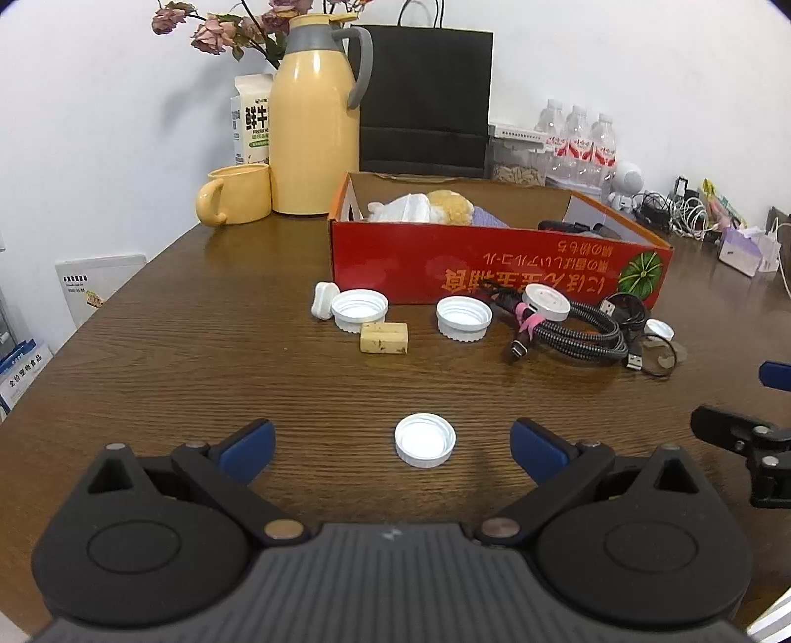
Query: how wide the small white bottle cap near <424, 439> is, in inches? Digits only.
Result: 1.2
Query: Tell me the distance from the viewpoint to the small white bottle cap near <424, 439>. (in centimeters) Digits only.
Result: 17.6
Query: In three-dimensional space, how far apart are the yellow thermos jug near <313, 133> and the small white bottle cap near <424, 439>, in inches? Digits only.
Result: 17.3
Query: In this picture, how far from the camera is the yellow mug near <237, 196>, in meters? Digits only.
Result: 0.464
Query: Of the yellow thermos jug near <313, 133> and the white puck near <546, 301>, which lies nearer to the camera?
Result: white puck
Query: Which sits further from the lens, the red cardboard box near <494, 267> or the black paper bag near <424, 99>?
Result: black paper bag
